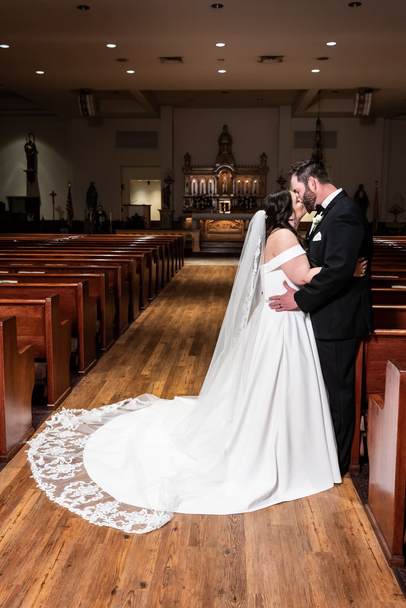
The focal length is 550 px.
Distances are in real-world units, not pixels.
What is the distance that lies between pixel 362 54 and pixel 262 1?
3601 millimetres

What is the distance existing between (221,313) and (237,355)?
4.03m

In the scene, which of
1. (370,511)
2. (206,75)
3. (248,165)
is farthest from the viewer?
(248,165)

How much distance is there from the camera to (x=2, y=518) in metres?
2.40

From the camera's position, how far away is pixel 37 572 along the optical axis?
2.02 metres

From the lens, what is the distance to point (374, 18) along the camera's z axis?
26.5 feet

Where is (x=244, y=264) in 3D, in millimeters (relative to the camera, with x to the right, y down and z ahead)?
(211, -205, 2828)

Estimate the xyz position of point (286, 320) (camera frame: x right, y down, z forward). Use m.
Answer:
(0.41, 0.08, 2.67)

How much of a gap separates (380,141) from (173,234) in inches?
358

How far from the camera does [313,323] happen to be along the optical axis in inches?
106

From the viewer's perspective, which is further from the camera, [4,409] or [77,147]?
[77,147]

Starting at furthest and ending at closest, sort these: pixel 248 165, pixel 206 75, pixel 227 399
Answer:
1. pixel 248 165
2. pixel 206 75
3. pixel 227 399

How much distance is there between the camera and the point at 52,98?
49.0 ft

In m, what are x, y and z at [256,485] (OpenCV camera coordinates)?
(0.24, 0.83, 2.53)

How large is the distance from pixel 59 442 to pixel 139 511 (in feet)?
2.94

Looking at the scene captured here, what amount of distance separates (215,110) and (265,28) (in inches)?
392

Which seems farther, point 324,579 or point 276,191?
point 276,191

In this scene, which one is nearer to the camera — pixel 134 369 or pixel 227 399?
pixel 227 399

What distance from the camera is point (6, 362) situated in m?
2.89

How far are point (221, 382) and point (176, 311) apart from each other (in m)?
4.10

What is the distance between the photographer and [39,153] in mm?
19078

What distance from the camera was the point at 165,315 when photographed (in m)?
6.81

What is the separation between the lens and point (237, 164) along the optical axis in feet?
60.8
